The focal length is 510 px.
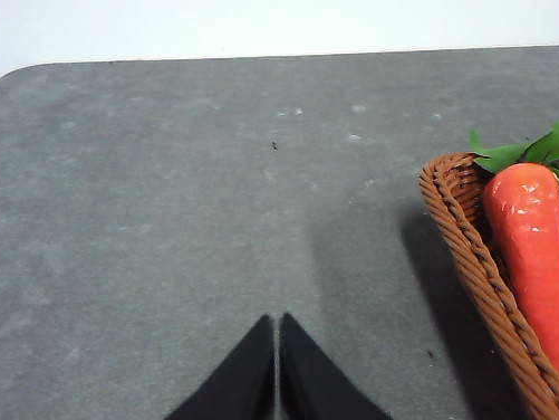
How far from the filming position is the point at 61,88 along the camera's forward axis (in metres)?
0.64

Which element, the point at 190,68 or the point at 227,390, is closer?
the point at 227,390

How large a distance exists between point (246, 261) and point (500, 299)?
6.81 inches

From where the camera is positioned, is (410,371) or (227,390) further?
(410,371)

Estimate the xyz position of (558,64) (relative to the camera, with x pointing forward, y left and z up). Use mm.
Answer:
(668, -368, 192)

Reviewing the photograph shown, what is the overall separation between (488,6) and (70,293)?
657 mm

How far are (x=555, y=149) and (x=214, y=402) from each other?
285mm

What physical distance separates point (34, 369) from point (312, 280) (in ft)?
0.54

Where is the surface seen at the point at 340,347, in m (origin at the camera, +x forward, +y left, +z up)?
(0.278, -0.034, -0.075)

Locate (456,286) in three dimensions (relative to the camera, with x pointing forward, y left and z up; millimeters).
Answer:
(316, -110, -48)

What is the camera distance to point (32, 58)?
0.71m

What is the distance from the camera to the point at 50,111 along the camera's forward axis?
575mm

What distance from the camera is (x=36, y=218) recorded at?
15.32 inches

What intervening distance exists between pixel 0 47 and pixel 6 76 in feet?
0.15

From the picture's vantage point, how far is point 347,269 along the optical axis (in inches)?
13.08

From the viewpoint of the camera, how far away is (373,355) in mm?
272

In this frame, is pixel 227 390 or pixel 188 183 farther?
pixel 188 183

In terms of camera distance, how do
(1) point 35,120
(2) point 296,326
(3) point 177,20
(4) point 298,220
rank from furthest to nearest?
(3) point 177,20 > (1) point 35,120 > (4) point 298,220 > (2) point 296,326

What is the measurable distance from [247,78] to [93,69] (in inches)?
8.69

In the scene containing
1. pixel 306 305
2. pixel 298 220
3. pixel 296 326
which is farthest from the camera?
pixel 298 220

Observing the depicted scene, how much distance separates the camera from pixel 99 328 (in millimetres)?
294

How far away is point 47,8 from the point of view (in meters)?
0.68

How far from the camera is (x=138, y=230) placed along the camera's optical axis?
37.4 centimetres
